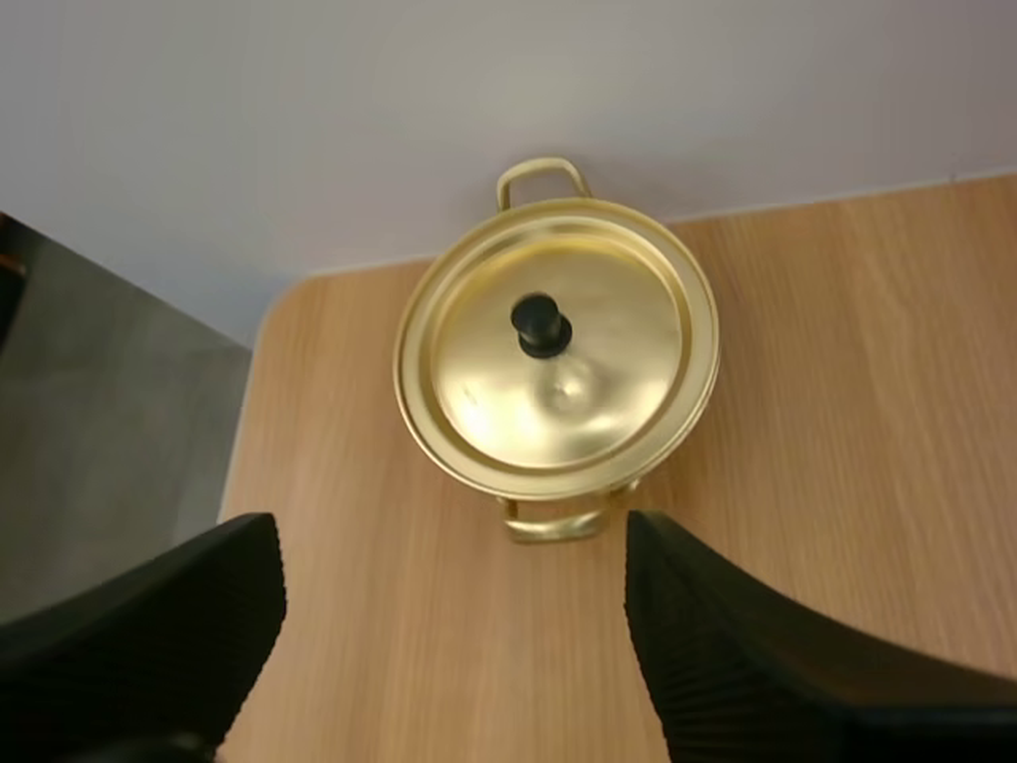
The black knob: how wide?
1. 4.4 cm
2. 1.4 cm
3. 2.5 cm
3
